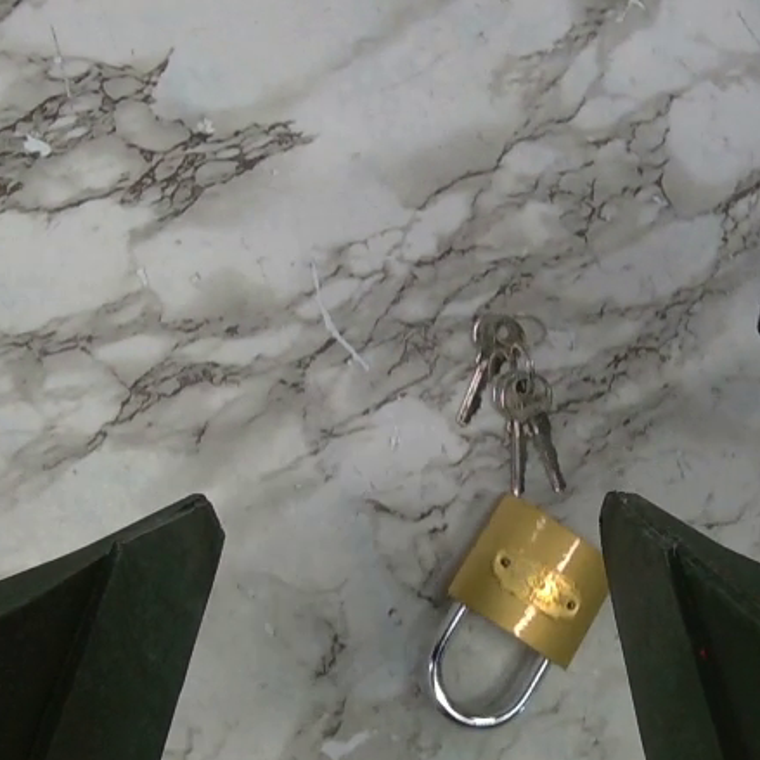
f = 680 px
Q1. Need depth of the brass padlock @ x=532, y=579 from the camera. Measure in centimeters.
A1. roughly 21.7cm

Q2. How far across, left or right, is the brass padlock @ x=532, y=579 from the jaws in centimeters?
A2. right by 3.7cm

